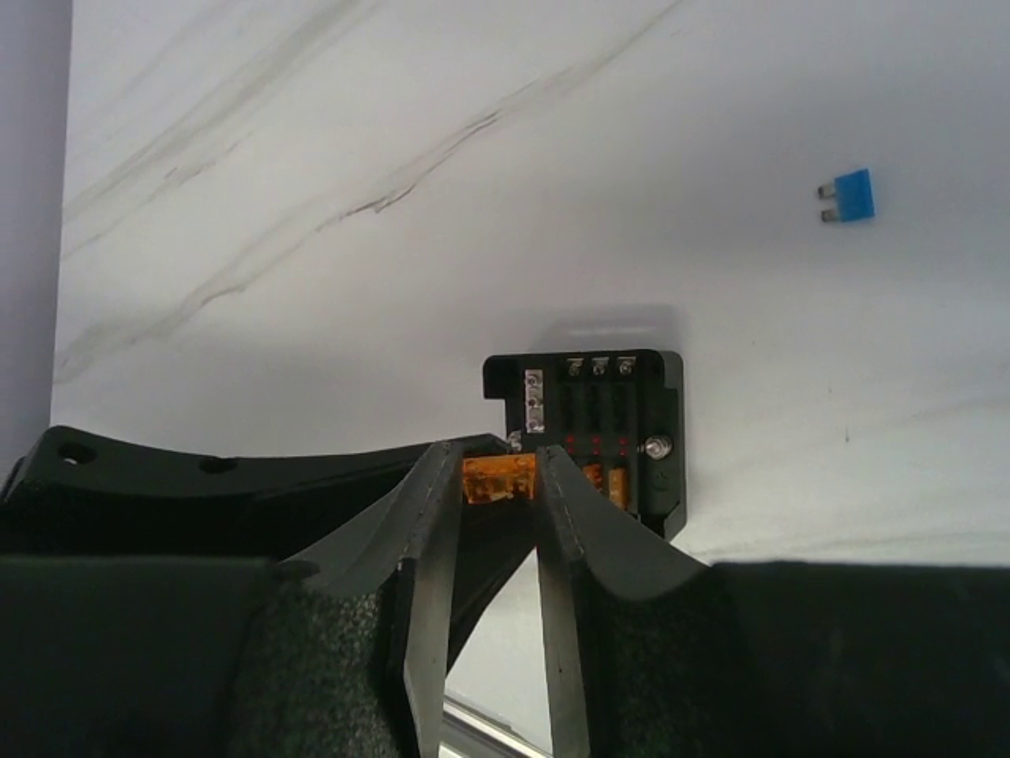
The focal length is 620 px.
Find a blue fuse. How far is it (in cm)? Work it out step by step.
Pixel: (849, 190)
Edges: (842, 175), (849, 222)
Size in pixels = √((849 − 842)² + (222 − 175)²) = 48 px
Real size ≈ 1.9 cm
Depth = focal length × real size ÷ size in pixels = 620 × 1.9 ÷ 48 = 24.5 cm
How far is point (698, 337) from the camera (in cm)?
27.7
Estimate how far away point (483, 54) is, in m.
0.33
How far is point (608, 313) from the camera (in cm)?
29.7
